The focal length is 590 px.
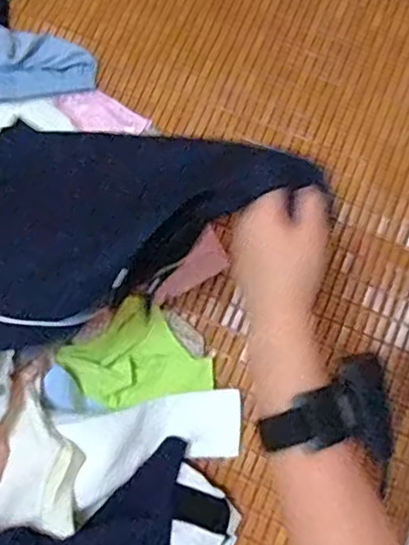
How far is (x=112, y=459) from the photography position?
2.429ft

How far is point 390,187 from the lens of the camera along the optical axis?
805 mm

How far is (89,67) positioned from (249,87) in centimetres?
24.1

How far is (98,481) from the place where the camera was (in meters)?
0.727

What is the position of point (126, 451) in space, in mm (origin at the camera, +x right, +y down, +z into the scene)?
(-90, 205, 752)

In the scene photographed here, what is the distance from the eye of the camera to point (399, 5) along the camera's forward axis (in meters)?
0.832

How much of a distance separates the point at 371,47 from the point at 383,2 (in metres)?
0.073

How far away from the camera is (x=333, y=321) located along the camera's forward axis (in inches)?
31.64

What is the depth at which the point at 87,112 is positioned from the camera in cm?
85.6

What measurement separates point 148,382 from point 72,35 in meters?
0.523

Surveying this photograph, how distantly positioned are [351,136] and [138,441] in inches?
19.43

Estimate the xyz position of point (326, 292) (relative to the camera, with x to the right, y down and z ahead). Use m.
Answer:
(0.167, 0.022, 0.809)

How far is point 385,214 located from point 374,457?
0.454 m

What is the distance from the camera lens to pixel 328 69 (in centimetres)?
83.8

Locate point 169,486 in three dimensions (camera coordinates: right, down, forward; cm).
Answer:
(-3.9, 24.7, 76.1)

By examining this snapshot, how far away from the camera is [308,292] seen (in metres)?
0.447

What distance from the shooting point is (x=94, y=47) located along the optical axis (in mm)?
867

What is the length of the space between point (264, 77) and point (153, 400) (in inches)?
18.70
